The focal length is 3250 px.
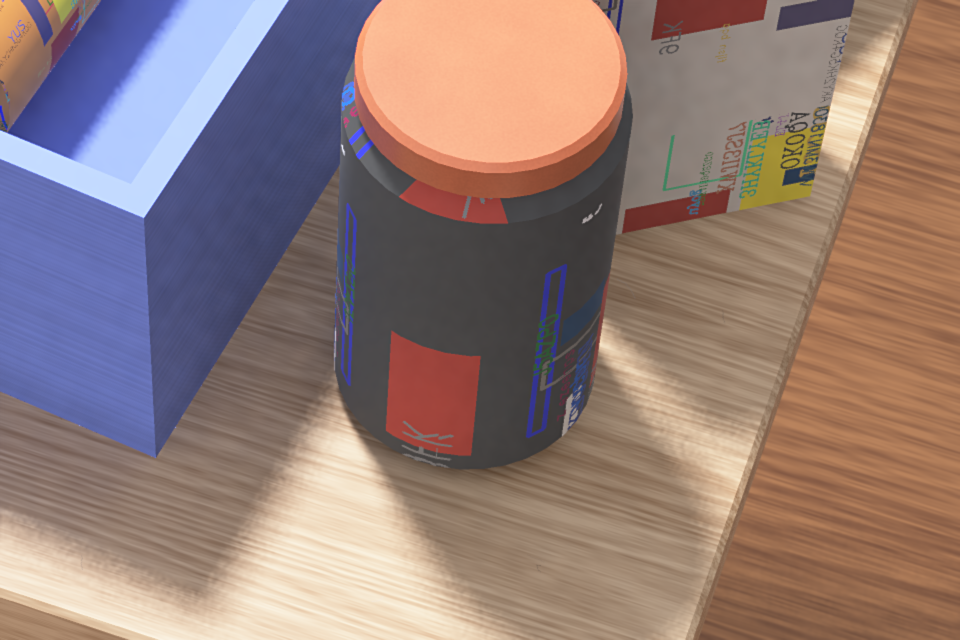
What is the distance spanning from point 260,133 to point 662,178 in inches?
5.42

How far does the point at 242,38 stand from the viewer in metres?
0.913

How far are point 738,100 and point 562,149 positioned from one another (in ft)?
0.467

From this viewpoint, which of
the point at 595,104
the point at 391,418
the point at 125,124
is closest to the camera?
the point at 595,104

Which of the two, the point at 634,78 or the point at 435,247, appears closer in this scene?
the point at 435,247

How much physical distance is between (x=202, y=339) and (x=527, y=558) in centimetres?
11.7

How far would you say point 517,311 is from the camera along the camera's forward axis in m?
0.906

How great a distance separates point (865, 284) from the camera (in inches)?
86.36

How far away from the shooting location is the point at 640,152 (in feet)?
3.271

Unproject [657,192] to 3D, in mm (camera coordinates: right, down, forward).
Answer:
(56, -40, 1017)

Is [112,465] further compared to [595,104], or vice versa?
[112,465]

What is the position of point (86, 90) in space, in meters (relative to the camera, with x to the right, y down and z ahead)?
(-0.127, -0.074, 1.049)

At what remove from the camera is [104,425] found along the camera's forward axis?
3.189 ft

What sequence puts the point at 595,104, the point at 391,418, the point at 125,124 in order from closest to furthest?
the point at 595,104, the point at 391,418, the point at 125,124

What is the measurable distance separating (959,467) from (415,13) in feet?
4.214

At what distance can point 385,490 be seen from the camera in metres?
0.971

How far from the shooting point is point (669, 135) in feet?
3.261

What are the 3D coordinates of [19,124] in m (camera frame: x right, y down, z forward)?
(-0.147, -0.063, 1.039)

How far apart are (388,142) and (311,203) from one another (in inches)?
6.46

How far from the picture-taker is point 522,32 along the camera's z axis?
88.3cm

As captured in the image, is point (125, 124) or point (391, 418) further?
point (125, 124)

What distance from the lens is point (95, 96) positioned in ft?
3.437

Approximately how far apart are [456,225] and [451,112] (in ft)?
0.100
